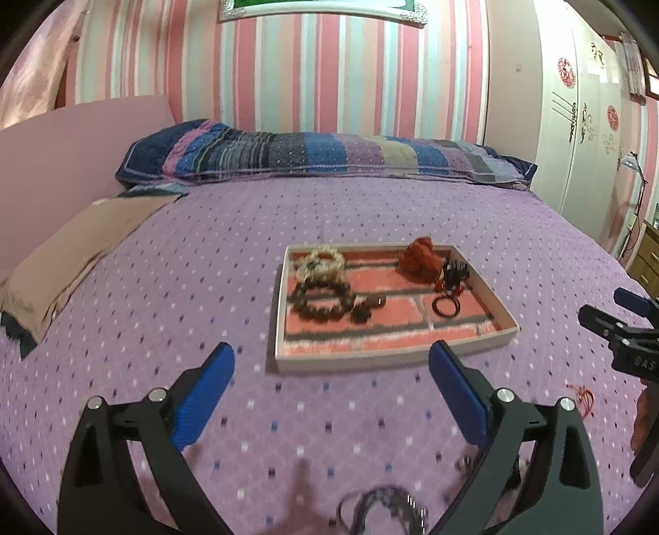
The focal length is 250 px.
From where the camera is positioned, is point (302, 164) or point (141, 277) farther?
point (302, 164)

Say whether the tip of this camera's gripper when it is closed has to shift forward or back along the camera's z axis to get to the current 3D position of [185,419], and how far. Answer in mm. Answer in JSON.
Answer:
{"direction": "back", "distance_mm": 68}

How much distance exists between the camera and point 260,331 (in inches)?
12.78

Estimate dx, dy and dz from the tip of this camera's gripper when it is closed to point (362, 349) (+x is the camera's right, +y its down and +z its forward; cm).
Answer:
(4.2, 6.5, 17.6)

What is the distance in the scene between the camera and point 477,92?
1282mm

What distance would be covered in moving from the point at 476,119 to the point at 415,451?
6.686 ft

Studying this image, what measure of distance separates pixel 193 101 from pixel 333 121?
976mm

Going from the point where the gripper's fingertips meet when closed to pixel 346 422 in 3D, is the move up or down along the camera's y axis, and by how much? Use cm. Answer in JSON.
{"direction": "down", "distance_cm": 11.9}

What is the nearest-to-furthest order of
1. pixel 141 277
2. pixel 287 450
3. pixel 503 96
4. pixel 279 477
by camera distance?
1. pixel 279 477
2. pixel 287 450
3. pixel 141 277
4. pixel 503 96

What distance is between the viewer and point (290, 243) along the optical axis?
530 millimetres

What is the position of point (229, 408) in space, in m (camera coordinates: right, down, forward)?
(-0.106, 0.148, 0.225)

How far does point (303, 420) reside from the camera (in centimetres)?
22.3

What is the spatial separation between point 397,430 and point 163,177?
1.249 meters

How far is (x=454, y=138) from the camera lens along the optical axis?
150.4 cm

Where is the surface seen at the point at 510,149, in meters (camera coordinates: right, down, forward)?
(1.188, -0.787, 1.209)

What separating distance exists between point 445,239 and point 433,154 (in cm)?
70.7

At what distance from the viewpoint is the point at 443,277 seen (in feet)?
1.359

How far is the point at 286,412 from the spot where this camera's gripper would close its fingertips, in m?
0.156

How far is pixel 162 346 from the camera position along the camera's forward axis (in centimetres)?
28.2

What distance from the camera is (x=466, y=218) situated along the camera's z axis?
674 mm

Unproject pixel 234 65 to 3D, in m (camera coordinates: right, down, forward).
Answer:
(-0.616, -1.319, 1.151)

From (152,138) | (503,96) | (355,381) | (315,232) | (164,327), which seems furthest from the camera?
(503,96)

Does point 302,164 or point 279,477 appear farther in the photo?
point 302,164

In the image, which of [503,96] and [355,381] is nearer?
[355,381]

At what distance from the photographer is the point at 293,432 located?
8.30 inches

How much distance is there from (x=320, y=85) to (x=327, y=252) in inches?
55.86

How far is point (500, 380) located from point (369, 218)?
490 mm
